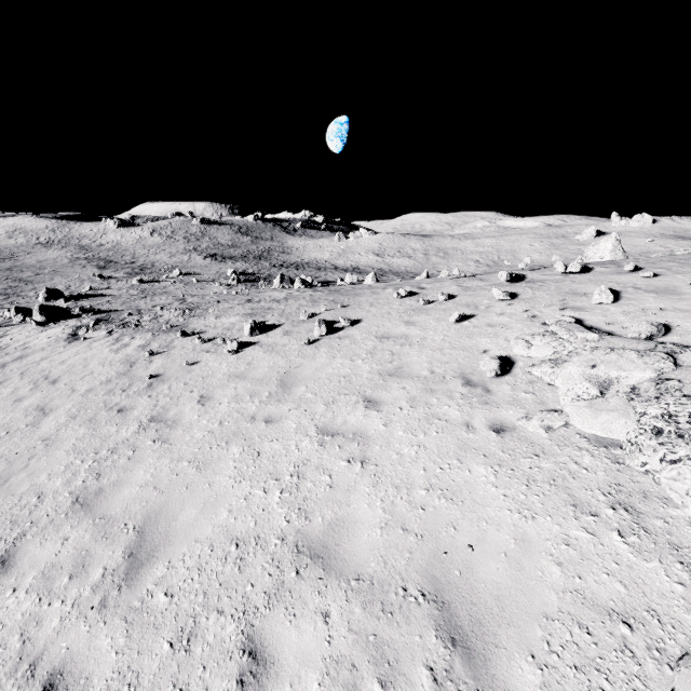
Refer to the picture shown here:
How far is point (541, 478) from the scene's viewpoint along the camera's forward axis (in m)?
4.47

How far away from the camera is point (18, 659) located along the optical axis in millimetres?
3715

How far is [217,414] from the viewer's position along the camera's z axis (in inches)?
296

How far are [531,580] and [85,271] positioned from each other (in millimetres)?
63249

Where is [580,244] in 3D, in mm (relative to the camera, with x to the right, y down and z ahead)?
(43245, -18590, 63625)

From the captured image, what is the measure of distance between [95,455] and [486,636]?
7274mm

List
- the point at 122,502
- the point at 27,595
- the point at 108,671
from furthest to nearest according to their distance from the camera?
the point at 122,502 > the point at 27,595 > the point at 108,671

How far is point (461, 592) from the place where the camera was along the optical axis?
3.53 m

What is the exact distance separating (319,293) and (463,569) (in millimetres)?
16648

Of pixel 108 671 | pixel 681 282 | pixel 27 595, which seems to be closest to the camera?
pixel 108 671

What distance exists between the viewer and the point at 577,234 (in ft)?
230

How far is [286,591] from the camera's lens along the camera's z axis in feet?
12.8

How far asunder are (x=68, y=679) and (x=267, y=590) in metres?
2.03

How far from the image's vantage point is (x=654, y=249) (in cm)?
5244

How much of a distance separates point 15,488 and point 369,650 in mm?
6948

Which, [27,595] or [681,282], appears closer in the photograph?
[27,595]

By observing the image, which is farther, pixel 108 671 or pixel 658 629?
pixel 108 671

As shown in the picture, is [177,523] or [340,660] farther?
[177,523]

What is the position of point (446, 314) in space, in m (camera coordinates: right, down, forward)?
(2.99, -0.91, 10.25)

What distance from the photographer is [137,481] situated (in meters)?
5.97

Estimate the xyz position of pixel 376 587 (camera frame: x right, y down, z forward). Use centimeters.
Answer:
(33, 263, 374)

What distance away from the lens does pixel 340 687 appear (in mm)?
3078

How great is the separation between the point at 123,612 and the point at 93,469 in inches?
133
